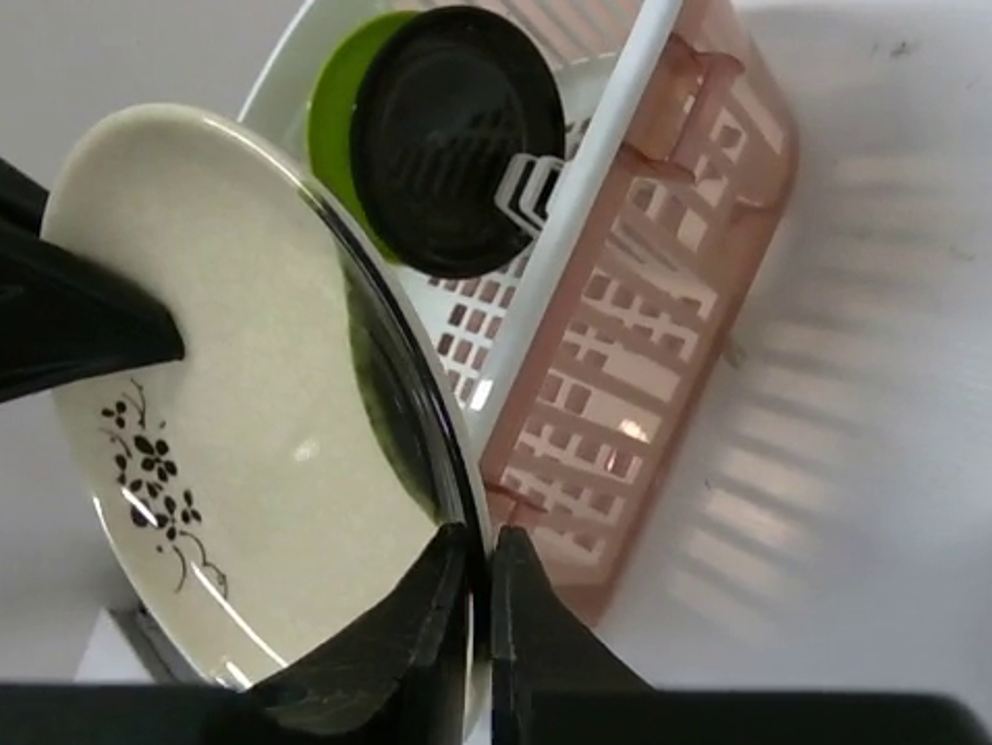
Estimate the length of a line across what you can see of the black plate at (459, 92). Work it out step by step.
Actual size ≈ 15.0 cm
Edge pixels: (406, 265), (501, 17)
Size in the image = √((501 - 406)² + (265 - 17)²) = 266 px
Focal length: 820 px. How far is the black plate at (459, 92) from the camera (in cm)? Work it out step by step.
Distance from the camera = focal length × actual size / size in the image = 820 × 15.0 / 266 = 46.2 cm
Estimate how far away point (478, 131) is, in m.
0.486
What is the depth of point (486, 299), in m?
0.555
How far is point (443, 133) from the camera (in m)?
0.473
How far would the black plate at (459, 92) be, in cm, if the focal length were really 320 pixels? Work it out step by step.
Distance from the camera = focal length × actual size / size in the image = 320 × 15.0 / 266 = 18.0 cm
